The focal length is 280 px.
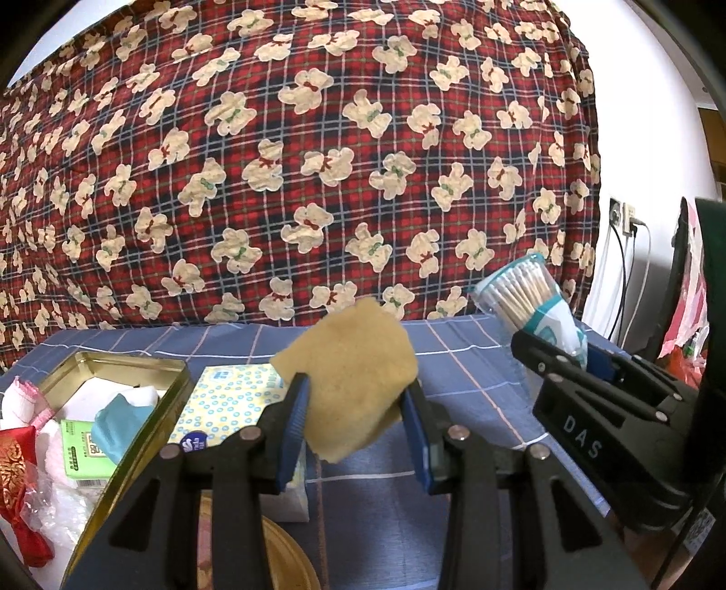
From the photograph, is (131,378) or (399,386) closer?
(399,386)

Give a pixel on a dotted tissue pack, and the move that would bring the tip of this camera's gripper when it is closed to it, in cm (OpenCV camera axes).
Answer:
(223, 404), offset (-9.3, 3.2, 4.2)

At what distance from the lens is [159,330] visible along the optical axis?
0.385 meters

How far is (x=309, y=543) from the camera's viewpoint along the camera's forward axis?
0.124 metres

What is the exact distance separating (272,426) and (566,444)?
0.102 m

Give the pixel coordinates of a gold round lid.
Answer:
(286, 563)

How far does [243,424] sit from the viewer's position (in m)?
0.156

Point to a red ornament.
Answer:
(18, 481)

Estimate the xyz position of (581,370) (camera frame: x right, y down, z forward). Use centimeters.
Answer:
(10.2, 2.7, 9.2)

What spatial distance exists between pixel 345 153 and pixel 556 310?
0.334 meters

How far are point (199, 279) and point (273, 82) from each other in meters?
0.312

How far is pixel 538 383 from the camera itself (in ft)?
0.436

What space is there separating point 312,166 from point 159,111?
0.270m

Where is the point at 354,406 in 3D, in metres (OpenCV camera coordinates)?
(0.000, 0.037, 0.102)

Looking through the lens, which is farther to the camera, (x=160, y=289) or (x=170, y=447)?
(x=160, y=289)

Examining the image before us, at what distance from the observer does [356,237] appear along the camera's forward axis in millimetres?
401

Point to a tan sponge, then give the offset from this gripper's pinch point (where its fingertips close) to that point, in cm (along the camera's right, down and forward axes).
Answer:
(354,372), offset (0.0, -1.0, -2.1)

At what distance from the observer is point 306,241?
385 mm

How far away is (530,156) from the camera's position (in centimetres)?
36.3

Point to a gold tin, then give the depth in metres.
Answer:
[140,440], 0.132 metres

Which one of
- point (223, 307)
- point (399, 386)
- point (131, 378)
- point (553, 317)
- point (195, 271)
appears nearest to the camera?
point (399, 386)

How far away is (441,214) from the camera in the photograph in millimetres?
408

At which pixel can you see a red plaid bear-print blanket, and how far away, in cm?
[295, 159], 33.5 cm
